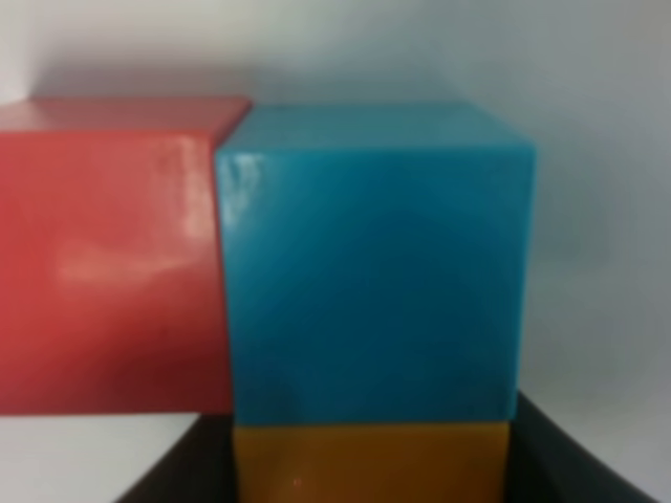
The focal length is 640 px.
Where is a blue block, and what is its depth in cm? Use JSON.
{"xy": [376, 262], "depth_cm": 8.3}
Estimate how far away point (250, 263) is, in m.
0.083
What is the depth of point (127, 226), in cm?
8.3
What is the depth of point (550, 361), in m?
0.135
